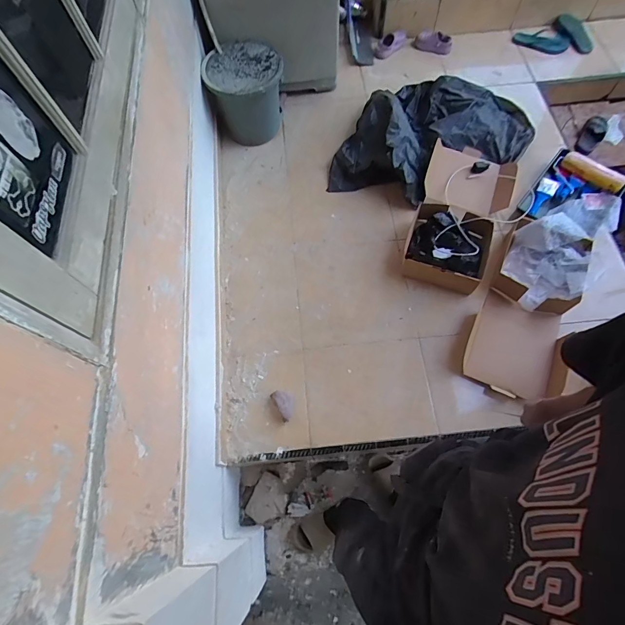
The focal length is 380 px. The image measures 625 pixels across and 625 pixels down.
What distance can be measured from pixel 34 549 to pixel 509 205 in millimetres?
1654

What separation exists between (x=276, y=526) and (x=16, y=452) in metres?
1.109

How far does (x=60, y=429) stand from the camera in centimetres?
46.1

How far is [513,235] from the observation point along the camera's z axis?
1.347 meters

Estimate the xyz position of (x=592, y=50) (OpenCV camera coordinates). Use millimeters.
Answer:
(1374, -1284, 1858)

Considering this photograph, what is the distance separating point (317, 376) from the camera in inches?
48.68

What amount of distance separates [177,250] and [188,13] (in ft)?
3.324

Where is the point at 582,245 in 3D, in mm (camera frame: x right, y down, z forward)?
(951, -237, 1332)

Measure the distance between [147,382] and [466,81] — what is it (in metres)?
1.700

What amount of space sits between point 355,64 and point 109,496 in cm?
200.2

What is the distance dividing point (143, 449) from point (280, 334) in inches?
27.48

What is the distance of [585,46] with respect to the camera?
186.0 cm

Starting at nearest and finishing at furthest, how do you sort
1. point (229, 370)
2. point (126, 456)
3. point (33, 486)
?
point (33, 486), point (126, 456), point (229, 370)

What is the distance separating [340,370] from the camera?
4.113 ft

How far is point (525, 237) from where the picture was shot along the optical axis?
1.353m

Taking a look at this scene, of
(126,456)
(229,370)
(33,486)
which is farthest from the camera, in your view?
(229,370)

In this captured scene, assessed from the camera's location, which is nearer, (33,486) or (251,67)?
(33,486)

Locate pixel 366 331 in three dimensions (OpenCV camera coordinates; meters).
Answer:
(0.187, 0.065, 1.315)

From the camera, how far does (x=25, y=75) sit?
0.484 metres

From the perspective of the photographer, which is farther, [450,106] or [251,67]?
[450,106]

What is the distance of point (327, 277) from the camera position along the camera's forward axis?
137.6 cm

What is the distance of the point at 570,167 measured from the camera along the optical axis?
151.3 centimetres

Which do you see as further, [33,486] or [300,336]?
[300,336]
